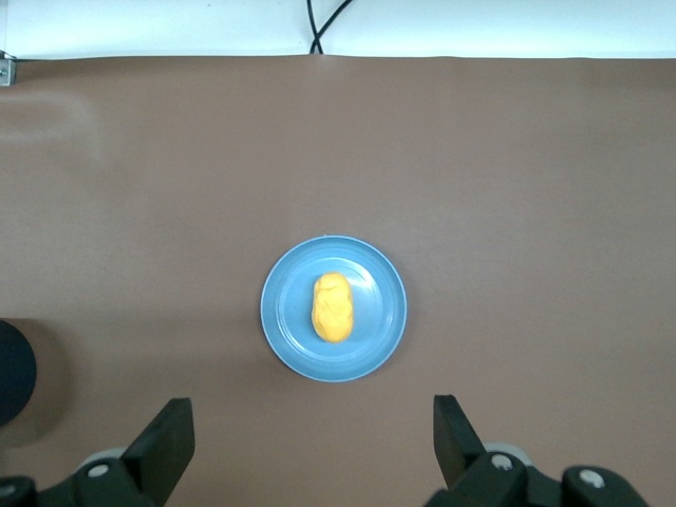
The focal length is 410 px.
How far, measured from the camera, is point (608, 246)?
0.576 meters

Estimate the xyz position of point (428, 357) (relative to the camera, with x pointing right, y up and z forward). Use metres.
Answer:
(0.122, -0.142, 0.568)

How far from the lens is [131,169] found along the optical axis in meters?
0.588

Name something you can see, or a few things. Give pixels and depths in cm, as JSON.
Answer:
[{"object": "plate", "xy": [285, 333], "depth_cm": 56.1}, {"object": "potato", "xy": [333, 306], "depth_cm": 51.4}]

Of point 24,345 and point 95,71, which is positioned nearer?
point 24,345

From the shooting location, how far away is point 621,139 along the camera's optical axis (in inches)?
23.04

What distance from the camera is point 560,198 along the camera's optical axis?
0.581m

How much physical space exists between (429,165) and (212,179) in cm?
31.1

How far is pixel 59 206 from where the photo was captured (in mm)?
585

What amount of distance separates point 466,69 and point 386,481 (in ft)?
1.956

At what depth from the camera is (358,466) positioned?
55.9 centimetres

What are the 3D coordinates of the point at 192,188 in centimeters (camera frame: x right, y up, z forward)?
(-21.2, 9.6, 58.6)

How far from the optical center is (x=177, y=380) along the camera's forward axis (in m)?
0.569

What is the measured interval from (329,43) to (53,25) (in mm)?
394

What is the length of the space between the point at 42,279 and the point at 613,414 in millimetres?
826

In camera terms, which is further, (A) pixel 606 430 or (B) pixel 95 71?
(B) pixel 95 71

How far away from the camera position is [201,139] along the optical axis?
0.590 m
